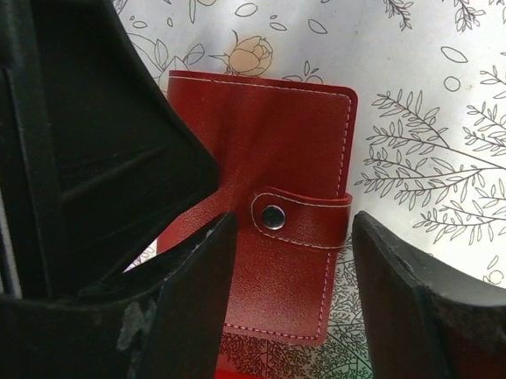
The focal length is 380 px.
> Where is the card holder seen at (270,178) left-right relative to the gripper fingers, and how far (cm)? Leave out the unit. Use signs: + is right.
-0.8
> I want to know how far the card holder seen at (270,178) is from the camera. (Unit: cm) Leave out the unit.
14.6
